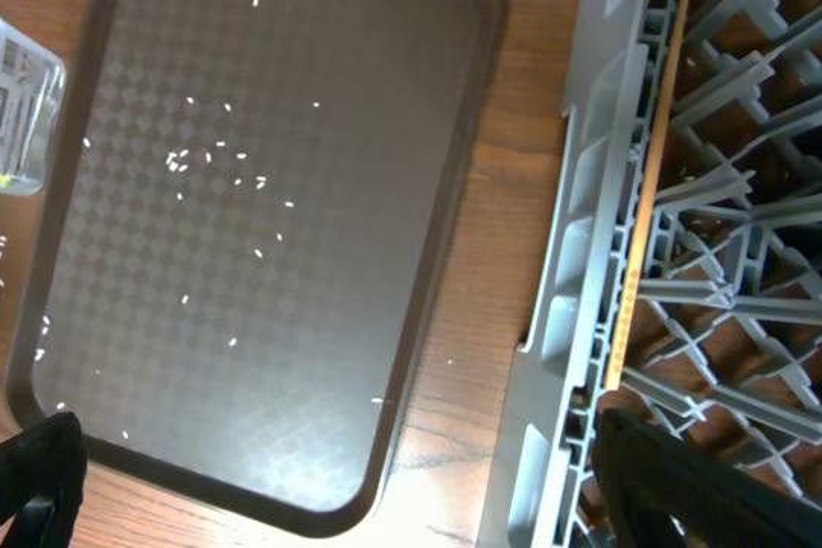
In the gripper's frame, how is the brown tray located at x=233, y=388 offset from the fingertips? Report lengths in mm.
left 80, down 154, forward 216
